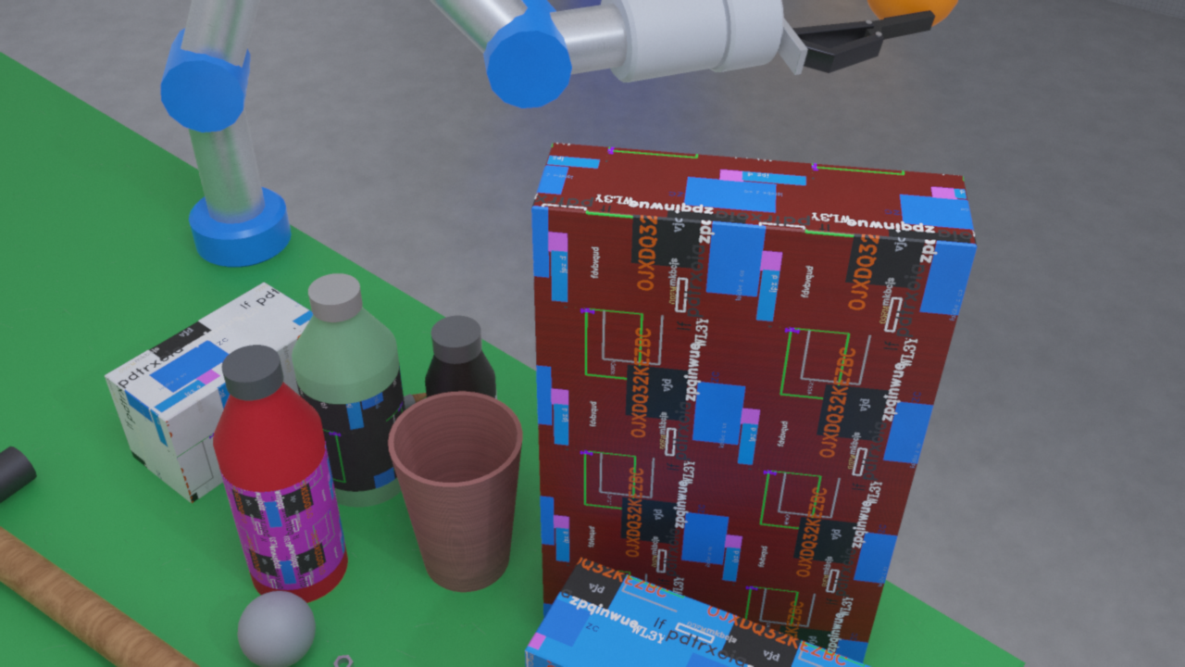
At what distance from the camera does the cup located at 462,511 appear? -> 644 mm
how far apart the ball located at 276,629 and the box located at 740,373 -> 301 mm
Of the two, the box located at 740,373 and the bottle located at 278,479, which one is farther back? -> the bottle
